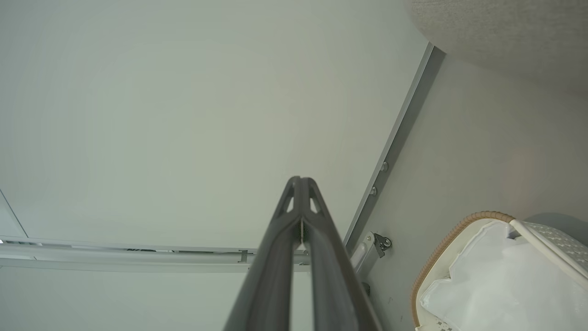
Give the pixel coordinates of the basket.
x=441, y=250
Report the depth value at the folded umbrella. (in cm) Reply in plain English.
This image doesn't seem to have a folded umbrella in it.
